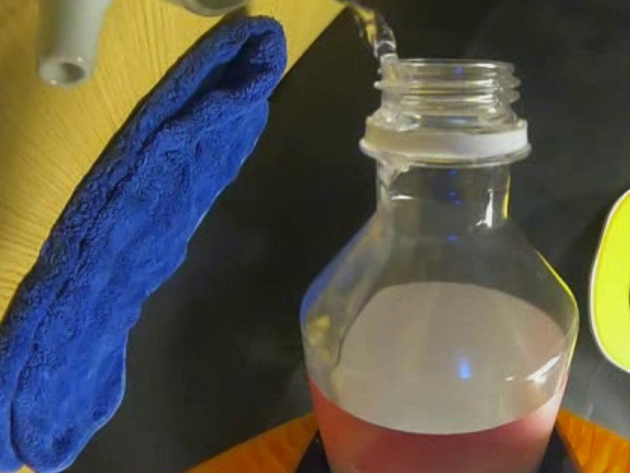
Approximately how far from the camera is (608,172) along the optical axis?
0.553 m

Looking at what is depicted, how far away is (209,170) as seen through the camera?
323 millimetres

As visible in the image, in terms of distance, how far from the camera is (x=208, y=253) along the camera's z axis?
19.46 inches

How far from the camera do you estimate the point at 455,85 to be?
7.3 cm

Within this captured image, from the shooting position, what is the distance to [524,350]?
0.254 ft

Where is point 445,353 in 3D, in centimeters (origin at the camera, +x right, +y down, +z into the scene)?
(2.2, 2.3, 7.8)

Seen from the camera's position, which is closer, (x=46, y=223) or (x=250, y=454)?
(x=250, y=454)

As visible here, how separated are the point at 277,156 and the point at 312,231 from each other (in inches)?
3.96

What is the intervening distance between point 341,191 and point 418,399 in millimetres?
463

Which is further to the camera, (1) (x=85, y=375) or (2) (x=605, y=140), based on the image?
(2) (x=605, y=140)

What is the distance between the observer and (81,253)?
23.1 cm

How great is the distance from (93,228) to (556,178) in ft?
1.773

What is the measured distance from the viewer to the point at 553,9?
47.2 cm

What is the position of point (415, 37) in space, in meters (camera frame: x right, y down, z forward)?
(0.108, -0.261, 0.507)

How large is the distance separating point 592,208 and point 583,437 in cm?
57.0

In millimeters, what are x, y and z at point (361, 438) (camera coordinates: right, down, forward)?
(7, 46, 90)

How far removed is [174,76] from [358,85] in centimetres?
32.4

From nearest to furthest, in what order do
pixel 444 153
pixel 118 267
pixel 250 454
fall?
pixel 444 153, pixel 250 454, pixel 118 267

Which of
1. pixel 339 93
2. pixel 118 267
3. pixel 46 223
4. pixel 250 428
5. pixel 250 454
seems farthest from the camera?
pixel 339 93

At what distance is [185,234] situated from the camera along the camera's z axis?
33.3 centimetres

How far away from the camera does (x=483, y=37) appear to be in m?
0.498

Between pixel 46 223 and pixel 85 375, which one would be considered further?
pixel 85 375

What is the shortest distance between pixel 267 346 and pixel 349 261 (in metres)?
0.414
